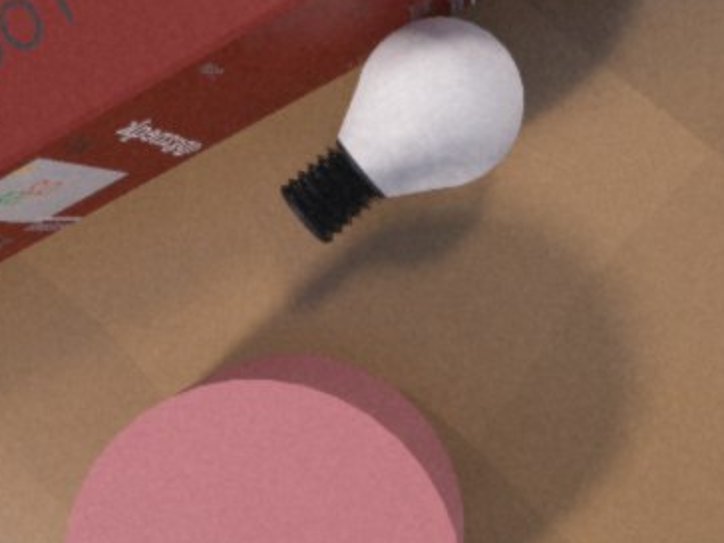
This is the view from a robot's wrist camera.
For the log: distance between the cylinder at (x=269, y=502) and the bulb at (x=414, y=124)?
Approx. 5.7 centimetres
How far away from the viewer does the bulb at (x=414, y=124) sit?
Approx. 10.2 centimetres
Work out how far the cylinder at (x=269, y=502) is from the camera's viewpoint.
Approx. 10.9 centimetres
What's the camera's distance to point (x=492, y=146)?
Approx. 10.5 centimetres
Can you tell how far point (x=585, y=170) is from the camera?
Approx. 12.2 centimetres
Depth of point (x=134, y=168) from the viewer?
Approx. 12.0 centimetres
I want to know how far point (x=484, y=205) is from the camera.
Approx. 12.5 centimetres
